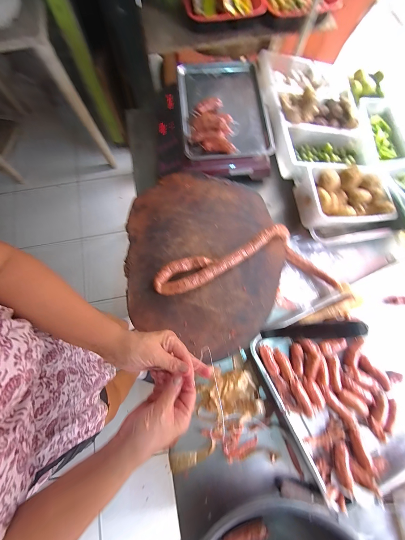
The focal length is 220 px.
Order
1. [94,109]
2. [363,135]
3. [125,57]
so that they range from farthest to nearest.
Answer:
[94,109] → [125,57] → [363,135]

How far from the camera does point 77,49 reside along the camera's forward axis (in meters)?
1.007

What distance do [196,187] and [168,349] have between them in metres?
0.404

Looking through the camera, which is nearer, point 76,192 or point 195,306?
point 195,306

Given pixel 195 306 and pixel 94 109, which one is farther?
pixel 94 109

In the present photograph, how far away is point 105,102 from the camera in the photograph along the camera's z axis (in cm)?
125.2

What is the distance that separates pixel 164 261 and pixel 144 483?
3.765 feet

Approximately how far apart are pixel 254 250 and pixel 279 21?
0.661m

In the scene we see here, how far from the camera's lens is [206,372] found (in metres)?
0.347

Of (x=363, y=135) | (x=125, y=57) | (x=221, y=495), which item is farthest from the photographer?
(x=125, y=57)

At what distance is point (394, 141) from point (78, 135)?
1.617m

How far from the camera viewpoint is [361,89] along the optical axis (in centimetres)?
71.0

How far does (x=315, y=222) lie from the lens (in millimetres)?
570

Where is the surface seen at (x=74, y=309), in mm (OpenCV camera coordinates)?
(-189, 58, 328)

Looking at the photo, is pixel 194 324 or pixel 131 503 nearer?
pixel 194 324

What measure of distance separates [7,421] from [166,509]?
1.200 metres

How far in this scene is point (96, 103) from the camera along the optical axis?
128.1 centimetres

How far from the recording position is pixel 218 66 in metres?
0.642

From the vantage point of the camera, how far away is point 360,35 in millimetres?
1197

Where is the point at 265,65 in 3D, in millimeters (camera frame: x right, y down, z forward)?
(182, -595, 642)

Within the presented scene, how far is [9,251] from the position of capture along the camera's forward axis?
316 millimetres

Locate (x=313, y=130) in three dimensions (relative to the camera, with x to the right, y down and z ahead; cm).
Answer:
(30.7, -38.7, 61.3)

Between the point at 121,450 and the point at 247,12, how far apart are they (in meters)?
1.024
